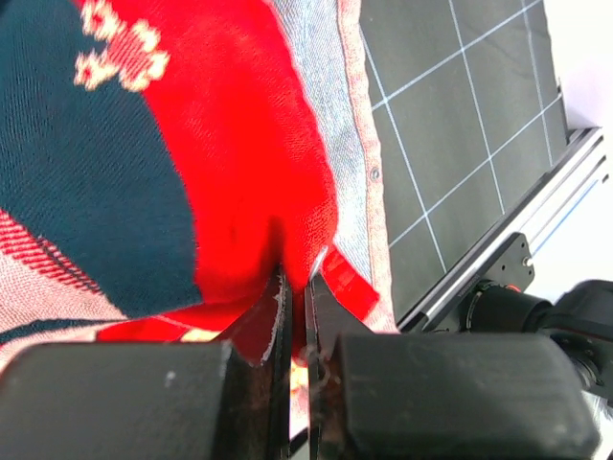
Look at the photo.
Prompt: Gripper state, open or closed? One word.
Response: Closed

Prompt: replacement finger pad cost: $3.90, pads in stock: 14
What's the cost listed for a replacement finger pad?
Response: A replacement finger pad is listed at $3.90.

Prompt: So how far away from us is the red fabric located at column 260, row 163 in this picture?
Response: 14.4 cm

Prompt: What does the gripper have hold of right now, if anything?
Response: It's pinching a fold of red knit fabric.

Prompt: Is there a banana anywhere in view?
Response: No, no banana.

Prompt: please estimate depth for point column 68, row 149
Response: 15.4 cm

Prompt: Distance of point column 276, row 121 from camera < 30 cm? (Y/N)
Response: Y

